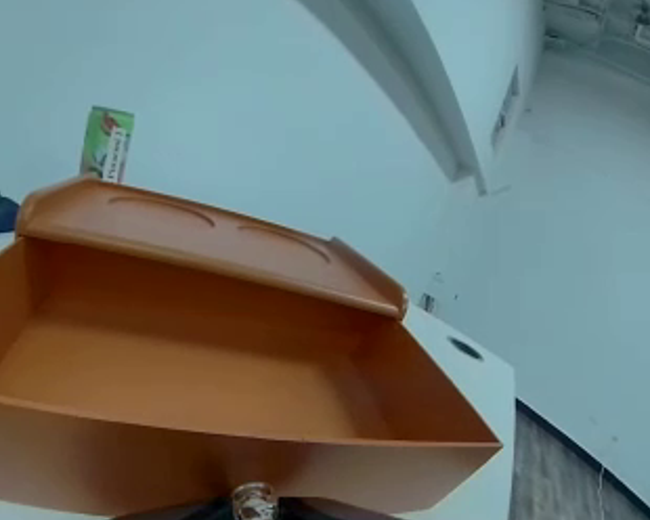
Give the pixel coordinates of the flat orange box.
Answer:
(212,225)

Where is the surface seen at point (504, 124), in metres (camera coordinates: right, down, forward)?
(1.274, -0.989, 2.214)

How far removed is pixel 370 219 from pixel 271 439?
1437 millimetres

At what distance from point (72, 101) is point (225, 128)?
33.7 centimetres

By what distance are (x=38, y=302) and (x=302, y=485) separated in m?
0.18

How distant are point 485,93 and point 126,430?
78.14 inches

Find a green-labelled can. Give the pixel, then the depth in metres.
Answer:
(105, 145), 0.326 metres

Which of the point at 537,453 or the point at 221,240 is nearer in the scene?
the point at 221,240

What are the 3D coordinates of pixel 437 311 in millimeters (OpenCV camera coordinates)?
(1018, 430, 2854)

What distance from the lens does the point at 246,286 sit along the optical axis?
0.20m

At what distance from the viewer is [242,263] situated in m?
0.18

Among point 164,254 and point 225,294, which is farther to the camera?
point 225,294

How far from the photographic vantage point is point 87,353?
0.12 meters

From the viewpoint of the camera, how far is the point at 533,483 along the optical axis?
54.02 inches

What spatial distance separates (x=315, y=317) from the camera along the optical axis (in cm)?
22.3

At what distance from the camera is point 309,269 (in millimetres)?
222

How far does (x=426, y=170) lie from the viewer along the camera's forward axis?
1822mm

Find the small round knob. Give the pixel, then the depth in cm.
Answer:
[256, 506], 8.1 cm

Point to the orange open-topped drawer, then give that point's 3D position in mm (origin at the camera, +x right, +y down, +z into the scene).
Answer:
[181, 374], at (-73, 57, 144)

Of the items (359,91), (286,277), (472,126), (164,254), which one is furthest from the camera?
(472,126)

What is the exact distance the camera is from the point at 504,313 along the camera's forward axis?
262.3 centimetres
